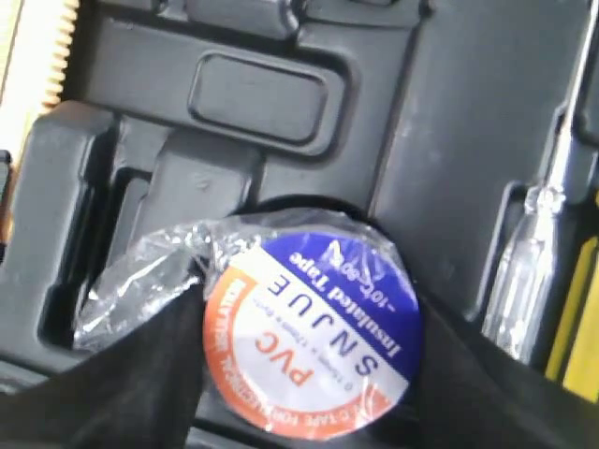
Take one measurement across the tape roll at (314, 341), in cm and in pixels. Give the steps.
Actual span ≈ 4.4 cm
Edge pixels: (204, 328), (420, 343)
Span in the image = sqrt((420 - 204)^2 + (343 - 328)^2) = 217 px
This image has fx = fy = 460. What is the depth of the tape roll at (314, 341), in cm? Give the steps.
Depth = focal length * actual span / span in the image = 460 * 4.4 / 217 = 9.3 cm
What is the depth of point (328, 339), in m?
0.092
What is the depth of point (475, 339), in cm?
8.6
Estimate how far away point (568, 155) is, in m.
0.112
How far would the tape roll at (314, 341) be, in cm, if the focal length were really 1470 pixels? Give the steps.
Depth = focal length * actual span / span in the image = 1470 * 4.4 / 217 = 29.8 cm
